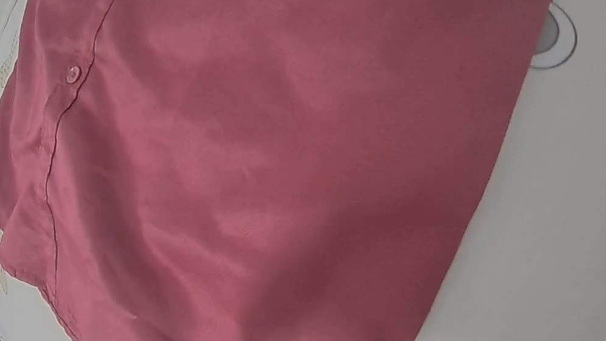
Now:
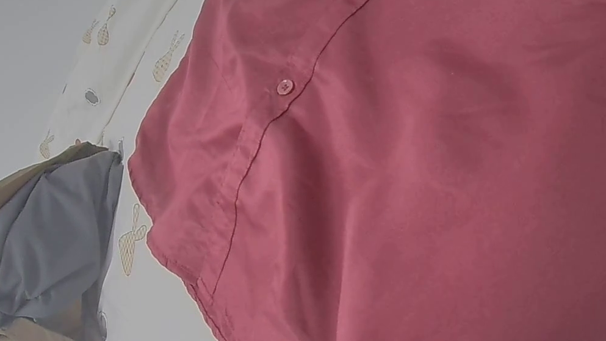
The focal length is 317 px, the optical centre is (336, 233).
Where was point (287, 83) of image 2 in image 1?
[75, 70]
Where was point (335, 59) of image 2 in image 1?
[110, 36]
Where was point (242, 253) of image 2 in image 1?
[61, 249]
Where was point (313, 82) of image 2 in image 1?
[96, 65]
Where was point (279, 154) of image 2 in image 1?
[67, 146]
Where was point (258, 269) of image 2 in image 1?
[71, 261]
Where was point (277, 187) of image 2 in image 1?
[70, 177]
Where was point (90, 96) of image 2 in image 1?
out of view
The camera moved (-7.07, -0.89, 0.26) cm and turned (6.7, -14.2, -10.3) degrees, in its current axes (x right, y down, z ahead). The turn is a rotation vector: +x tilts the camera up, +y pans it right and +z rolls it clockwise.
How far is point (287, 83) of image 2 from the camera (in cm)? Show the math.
Same point in image 1: (75, 70)
Lens distortion: too large to triangulate
Depth by eye: about 19.7 cm
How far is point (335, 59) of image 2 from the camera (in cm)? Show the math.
Same point in image 1: (110, 36)
Lens distortion: too large to triangulate
Depth by eye: about 17.8 cm
